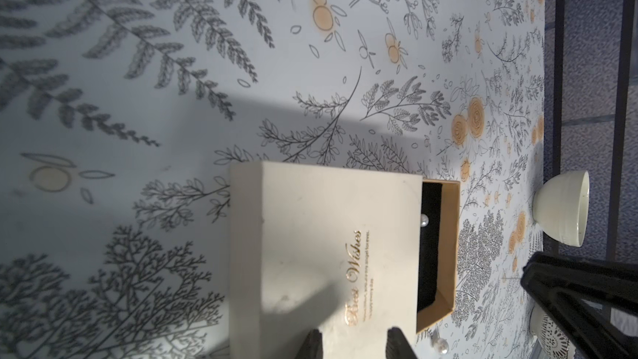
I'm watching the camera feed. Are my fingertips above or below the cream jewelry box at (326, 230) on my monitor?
The fingertips appear below the cream jewelry box at (326, 230) in the photo.
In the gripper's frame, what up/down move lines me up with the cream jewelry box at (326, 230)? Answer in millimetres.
The up/down move of the end effector in its own frame that lines it up with the cream jewelry box at (326, 230) is 35 millimetres up.
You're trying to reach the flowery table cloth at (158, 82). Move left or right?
In the photo, the flowery table cloth at (158, 82) is found to the left of the gripper.
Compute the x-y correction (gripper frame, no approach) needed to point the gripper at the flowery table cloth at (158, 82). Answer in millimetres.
The alignment correction needed for the flowery table cloth at (158, 82) in the tool frame is 68 millimetres left and 83 millimetres up.
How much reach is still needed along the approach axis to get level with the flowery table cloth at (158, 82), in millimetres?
In the pointing direction, the distance still to close between the jaws and the flowery table cloth at (158, 82) is 34 millimetres.
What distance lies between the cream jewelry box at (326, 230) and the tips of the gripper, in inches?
The Euclidean distance from the gripper fingertips to the cream jewelry box at (326, 230) is 1.6 inches.
